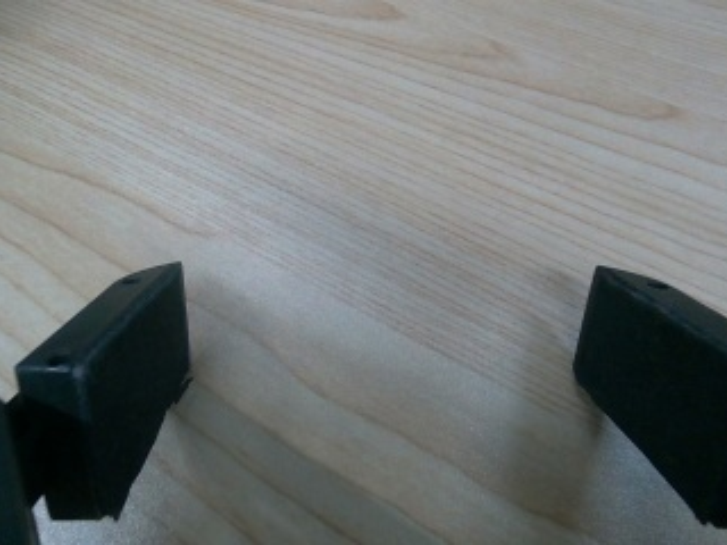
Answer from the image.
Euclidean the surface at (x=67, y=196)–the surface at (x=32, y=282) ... 2.4 centimeters
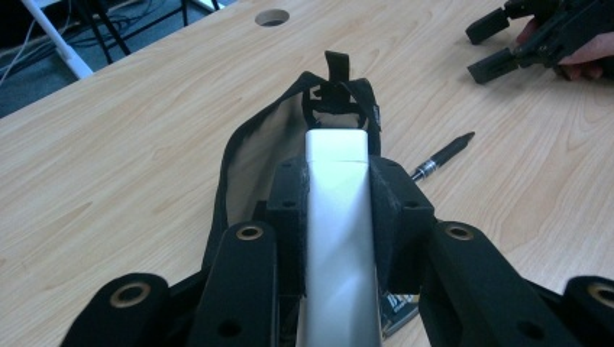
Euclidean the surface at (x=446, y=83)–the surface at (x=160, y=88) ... 32.6 centimeters
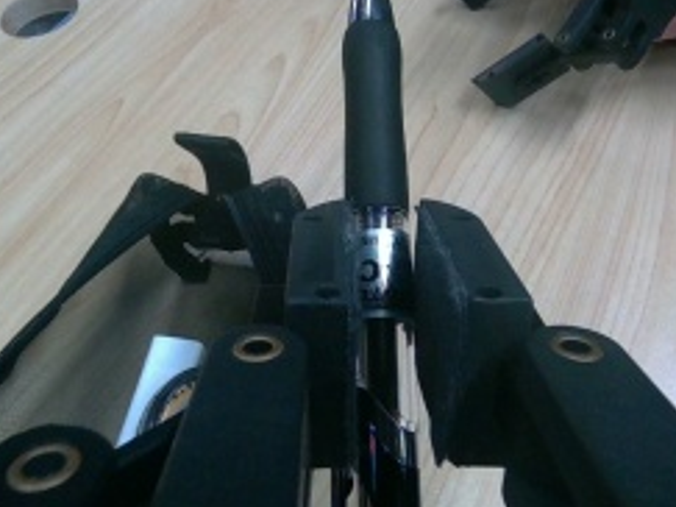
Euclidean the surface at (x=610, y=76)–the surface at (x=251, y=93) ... 18.9 centimeters
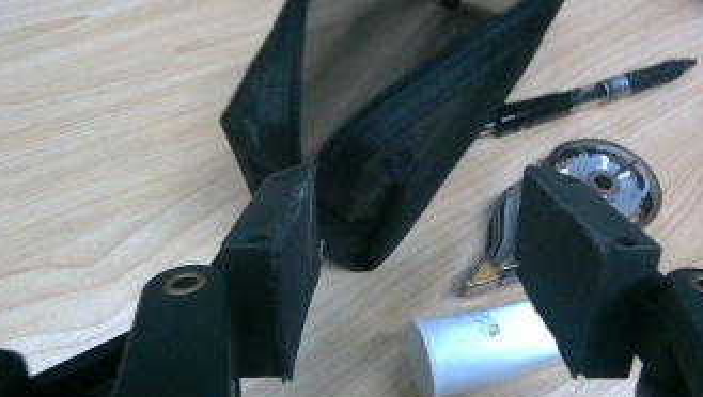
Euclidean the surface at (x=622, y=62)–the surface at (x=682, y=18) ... 7.7 centimeters
